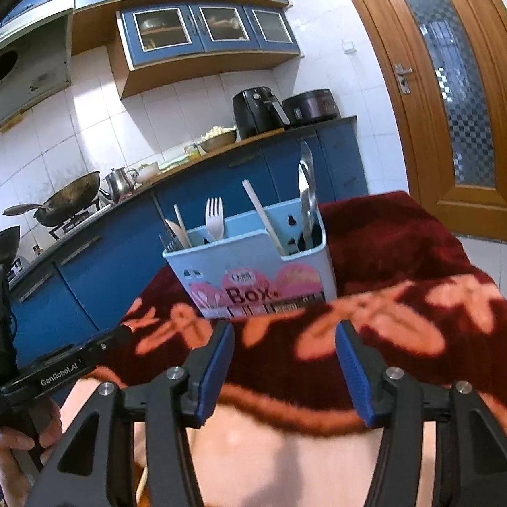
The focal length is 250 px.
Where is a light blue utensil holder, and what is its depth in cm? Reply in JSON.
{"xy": [234, 277], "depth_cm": 26.9}
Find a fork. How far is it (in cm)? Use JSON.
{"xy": [214, 204], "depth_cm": 30.4}
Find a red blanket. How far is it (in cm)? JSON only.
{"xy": [435, 315], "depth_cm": 19.9}
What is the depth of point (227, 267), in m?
0.263
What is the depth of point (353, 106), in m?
1.247
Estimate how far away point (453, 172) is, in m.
1.070
